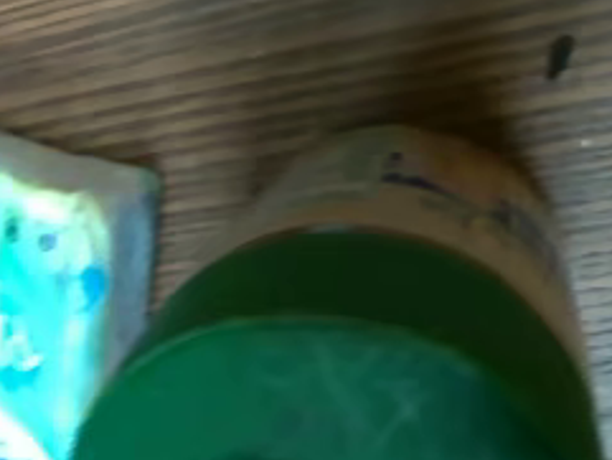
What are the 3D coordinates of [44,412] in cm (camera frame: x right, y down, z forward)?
(-5.3, 3.7, 17.0)

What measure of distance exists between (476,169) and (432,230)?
0.04 meters

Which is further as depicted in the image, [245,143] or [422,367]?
[245,143]

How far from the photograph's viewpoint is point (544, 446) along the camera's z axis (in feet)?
0.28

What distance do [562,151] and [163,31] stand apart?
8.3 centimetres

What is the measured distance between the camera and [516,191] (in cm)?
14.5

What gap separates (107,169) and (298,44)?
46 millimetres

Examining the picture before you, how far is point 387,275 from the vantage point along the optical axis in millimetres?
95

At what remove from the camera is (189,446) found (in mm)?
94

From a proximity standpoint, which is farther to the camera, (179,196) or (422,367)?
(179,196)

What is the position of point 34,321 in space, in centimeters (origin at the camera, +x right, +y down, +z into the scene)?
(-5.3, 1.8, 16.3)

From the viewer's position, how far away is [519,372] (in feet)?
0.29

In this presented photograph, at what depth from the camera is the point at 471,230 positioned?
11.3cm

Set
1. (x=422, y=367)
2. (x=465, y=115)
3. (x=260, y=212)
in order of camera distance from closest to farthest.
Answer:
1. (x=422, y=367)
2. (x=260, y=212)
3. (x=465, y=115)

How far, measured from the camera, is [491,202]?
5.08 inches

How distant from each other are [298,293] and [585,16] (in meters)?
0.09

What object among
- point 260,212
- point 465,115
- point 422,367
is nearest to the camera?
point 422,367

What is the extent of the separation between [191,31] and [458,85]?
54 mm

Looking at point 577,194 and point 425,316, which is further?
point 577,194

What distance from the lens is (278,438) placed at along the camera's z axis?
0.09 m

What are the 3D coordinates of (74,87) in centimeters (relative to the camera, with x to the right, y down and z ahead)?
(-4.8, -3.0, 17.4)

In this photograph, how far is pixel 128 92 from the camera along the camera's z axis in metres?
0.17
